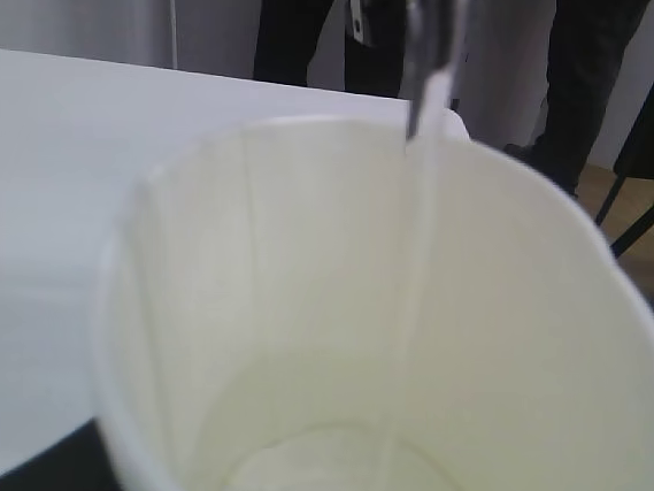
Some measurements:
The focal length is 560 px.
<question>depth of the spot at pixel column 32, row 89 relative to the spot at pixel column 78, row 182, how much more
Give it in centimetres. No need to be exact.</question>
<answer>10</answer>
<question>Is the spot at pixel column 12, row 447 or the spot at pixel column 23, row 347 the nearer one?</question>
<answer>spot at pixel column 12, row 447</answer>
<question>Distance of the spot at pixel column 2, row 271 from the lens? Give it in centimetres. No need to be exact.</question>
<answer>28</answer>
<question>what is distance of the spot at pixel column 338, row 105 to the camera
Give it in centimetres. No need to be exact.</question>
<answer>51</answer>
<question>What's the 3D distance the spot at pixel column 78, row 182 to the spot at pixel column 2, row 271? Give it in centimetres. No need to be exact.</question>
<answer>9</answer>
